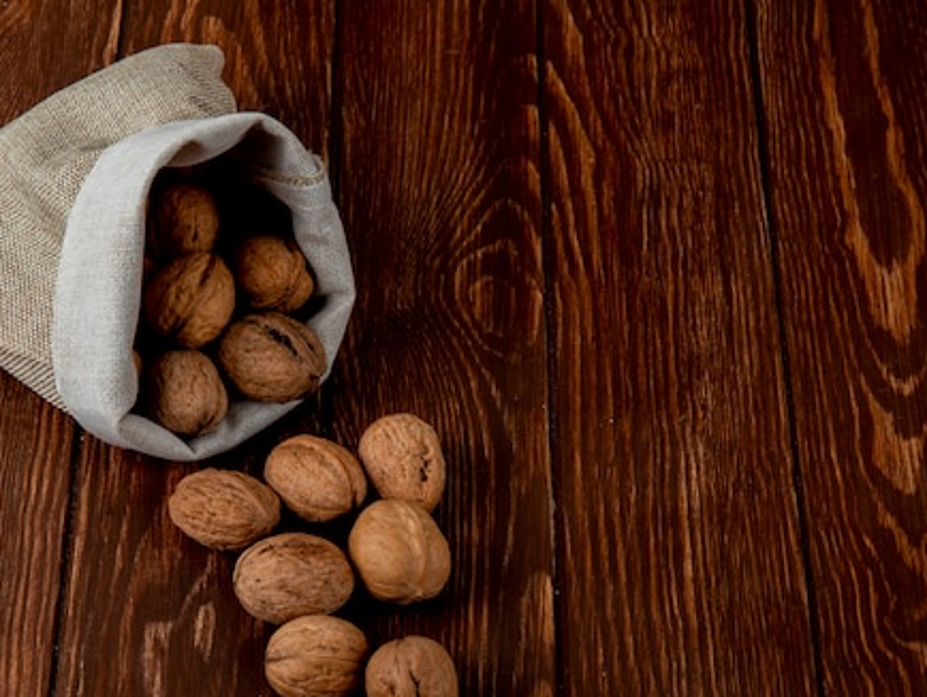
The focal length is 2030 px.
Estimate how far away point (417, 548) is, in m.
0.709
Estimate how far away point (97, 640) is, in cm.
72.5
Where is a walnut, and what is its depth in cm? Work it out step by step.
Pixel: (293, 578)
Edges: (236, 582), (353, 574)
Apparent size = sqrt((353 - 236)**2 + (582 - 574)**2) = 117 px
Physical size ~ 4.1 cm
Depth = focal length * physical size / apparent size = 2030 * 4.1 / 117 = 71.1 cm
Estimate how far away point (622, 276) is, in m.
0.794
